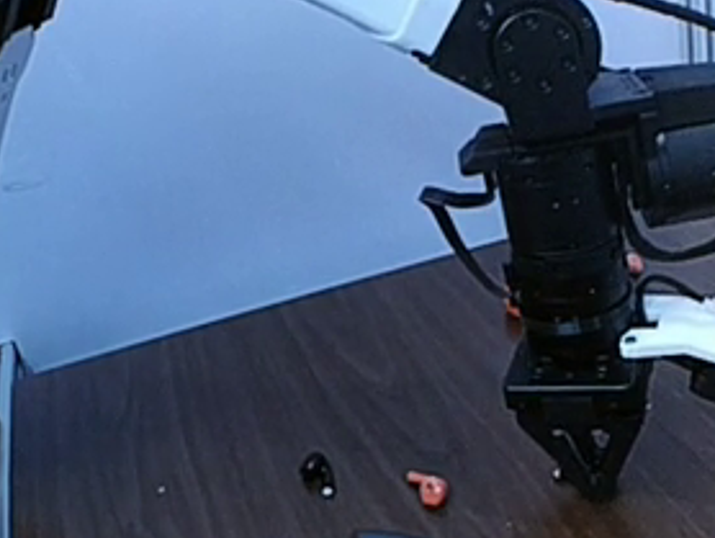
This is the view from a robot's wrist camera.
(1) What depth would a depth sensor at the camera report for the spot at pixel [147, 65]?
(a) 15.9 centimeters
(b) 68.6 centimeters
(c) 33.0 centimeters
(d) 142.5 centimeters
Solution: b
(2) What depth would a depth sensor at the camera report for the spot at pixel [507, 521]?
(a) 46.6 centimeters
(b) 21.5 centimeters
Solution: a
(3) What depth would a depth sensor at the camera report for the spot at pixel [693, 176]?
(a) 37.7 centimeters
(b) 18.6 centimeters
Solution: a
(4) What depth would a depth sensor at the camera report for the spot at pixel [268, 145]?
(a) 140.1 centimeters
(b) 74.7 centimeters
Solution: b
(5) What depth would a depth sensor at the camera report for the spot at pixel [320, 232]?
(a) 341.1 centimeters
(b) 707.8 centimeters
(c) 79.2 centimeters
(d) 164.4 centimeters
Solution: c
